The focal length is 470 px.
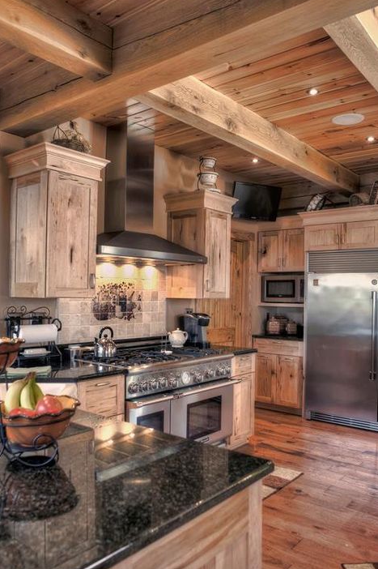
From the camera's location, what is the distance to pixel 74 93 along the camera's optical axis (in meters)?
2.76

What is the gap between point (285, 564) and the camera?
7.79ft

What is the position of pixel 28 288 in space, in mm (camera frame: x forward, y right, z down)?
(3116, -1061, 26)

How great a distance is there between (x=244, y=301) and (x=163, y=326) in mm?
1751

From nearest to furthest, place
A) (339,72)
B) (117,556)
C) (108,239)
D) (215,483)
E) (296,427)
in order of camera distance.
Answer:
(117,556), (215,483), (339,72), (108,239), (296,427)

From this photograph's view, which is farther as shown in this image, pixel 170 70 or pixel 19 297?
pixel 19 297

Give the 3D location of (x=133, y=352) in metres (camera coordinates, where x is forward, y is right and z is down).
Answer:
(3.84, -0.45, 0.56)

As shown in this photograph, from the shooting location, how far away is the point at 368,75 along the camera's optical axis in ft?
8.72

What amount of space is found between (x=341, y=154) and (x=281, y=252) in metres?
1.50

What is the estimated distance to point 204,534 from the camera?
118cm

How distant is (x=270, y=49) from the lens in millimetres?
2330

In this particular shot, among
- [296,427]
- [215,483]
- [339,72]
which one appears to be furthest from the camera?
[296,427]

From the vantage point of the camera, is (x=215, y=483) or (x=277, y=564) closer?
(x=215, y=483)

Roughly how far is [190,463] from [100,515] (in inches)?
15.6

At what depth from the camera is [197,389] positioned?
360cm

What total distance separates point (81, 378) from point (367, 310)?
126 inches

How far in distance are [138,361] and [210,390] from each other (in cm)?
69

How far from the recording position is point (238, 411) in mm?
4114

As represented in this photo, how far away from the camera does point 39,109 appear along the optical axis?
2.99 metres

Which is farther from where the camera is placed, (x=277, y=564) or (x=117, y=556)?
(x=277, y=564)

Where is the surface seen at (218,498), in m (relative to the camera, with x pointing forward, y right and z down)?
(1.19, 0.08, 0.55)

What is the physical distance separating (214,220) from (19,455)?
3.25m

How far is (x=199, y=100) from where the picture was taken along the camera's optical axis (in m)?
3.17
